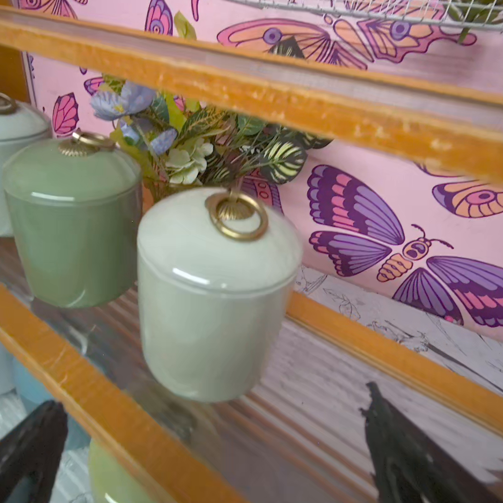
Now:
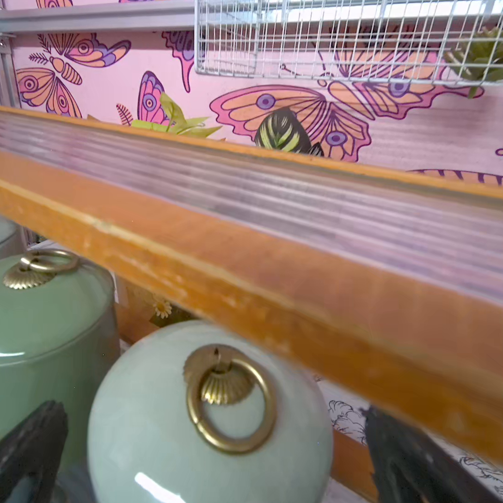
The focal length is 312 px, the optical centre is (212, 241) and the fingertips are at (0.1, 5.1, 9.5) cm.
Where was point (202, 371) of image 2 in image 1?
[219, 200]
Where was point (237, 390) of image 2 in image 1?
[243, 213]
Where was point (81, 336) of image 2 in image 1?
[119, 195]
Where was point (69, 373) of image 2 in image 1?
[108, 224]
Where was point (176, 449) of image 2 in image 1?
[203, 237]
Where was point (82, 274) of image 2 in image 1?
[115, 156]
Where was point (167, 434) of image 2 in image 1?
[195, 233]
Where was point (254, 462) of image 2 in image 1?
[252, 246]
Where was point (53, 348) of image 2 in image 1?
[103, 198]
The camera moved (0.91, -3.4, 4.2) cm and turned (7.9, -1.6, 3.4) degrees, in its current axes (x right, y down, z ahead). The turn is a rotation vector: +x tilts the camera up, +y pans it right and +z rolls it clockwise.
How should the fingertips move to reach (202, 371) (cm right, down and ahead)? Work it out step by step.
In image 1: (219, 200)
Lens distortion: small, but non-square pixels can throw off triangulation
Depth by eye ≈ 9.2 cm
Right of the camera ≈ -0.3 cm
Down from the camera ≈ 3.6 cm
Offset = (right, down, depth) − fingertips = (-0.3, 3.6, 9.2) − (0.1, 5.1, 9.5) = (-0.4, -1.5, -0.3) cm
Is that point where the fingertips would close? maybe
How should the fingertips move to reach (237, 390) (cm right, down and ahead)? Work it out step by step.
In image 1: (243, 213)
Lens distortion: small, but non-square pixels can throw off triangulation
Depth by eye ≈ 9.0 cm
Right of the camera ≈ 0.7 cm
Down from the camera ≈ 4.0 cm
Offset = (right, down, depth) − fingertips = (0.7, 4.0, 9.0) − (0.1, 5.1, 9.5) = (0.6, -1.1, -0.5) cm
Is that point where the fingertips would close? maybe
